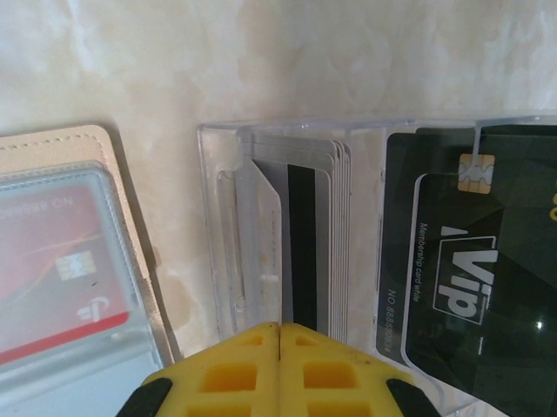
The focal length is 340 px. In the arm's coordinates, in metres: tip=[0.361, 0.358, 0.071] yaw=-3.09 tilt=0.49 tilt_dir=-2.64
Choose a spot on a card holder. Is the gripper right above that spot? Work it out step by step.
Card holder: at (218, 227)
Going straight down, the gripper lands at: (217, 263)
Error right in the picture ~ 0.001 m
Error up in the picture ~ 0.016 m
Picture right, in the arm's axes = (cos(yaw), sin(yaw)) = (cos(-3.09), sin(-3.09)) = (-0.999, -0.052)
Picture up, in the arm's axes = (-sin(yaw), cos(yaw)) = (0.052, -0.999)
Move = error right * picture right + error up * picture up = 0.001 * (-0.999, -0.052) + 0.016 * (0.052, -0.999) = (0.000, -0.016) m
New position = tip + move = (0.361, 0.358) + (0.000, -0.016) = (0.361, 0.342) m
Length of the move = sqrt(0.000**2 + (-0.016)**2) = 0.016 m
Lined up (within 0.02 m)? 0.016 < 0.02, so yes
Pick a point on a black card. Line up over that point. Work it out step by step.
Black card: at (469, 261)
Going straight down, the gripper lands at: (217, 263)
Error right in the picture ~ 0.057 m
Error up in the picture ~ 0.017 m
Picture right, in the arm's axes = (cos(yaw), sin(yaw)) = (cos(-3.09), sin(-3.09)) = (-0.999, -0.052)
Picture up, in the arm's axes = (-sin(yaw), cos(yaw)) = (0.052, -0.999)
Move = error right * picture right + error up * picture up = 0.057 * (-0.999, -0.052) + 0.017 * (0.052, -0.999) = (-0.056, -0.020) m
New position = tip + move = (0.361, 0.358) + (-0.056, -0.020) = (0.305, 0.338) m
Length of the move = sqrt((-0.056)**2 + (-0.020)**2) = 0.059 m
Lined up already (within 0.02 m)? 0.059 >= 0.02, so no
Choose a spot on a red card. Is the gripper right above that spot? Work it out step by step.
Red card: at (52, 261)
Going straight down, the gripper lands at: (217, 263)
Error right in the picture ~ -0.058 m
Error up in the picture ~ 0.013 m
Picture right, in the arm's axes = (cos(yaw), sin(yaw)) = (cos(-3.09), sin(-3.09)) = (-0.999, -0.052)
Picture up, in the arm's axes = (-sin(yaw), cos(yaw)) = (0.052, -0.999)
Move = error right * picture right + error up * picture up = -0.058 * (-0.999, -0.052) + 0.013 * (0.052, -0.999) = (0.059, -0.010) m
New position = tip + move = (0.361, 0.358) + (0.059, -0.010) = (0.420, 0.348) m
Length of the move = sqrt(0.059**2 + (-0.010)**2) = 0.060 m
Lined up (within 0.02 m)? 0.060 >= 0.02, so no
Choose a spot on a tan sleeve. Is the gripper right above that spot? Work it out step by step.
Tan sleeve: at (60, 143)
Going straight down, the gripper lands at: (217, 263)
Error right in the picture ~ -0.051 m
Error up in the picture ~ 0.052 m
Picture right, in the arm's axes = (cos(yaw), sin(yaw)) = (cos(-3.09), sin(-3.09)) = (-0.999, -0.052)
Picture up, in the arm's axes = (-sin(yaw), cos(yaw)) = (0.052, -0.999)
Move = error right * picture right + error up * picture up = -0.051 * (-0.999, -0.052) + 0.052 * (0.052, -0.999) = (0.054, -0.049) m
New position = tip + move = (0.361, 0.358) + (0.054, -0.049) = (0.415, 0.309) m
Length of the move = sqrt(0.054**2 + (-0.049)**2) = 0.073 m
Lined up (within 0.02 m)? 0.073 >= 0.02, so no
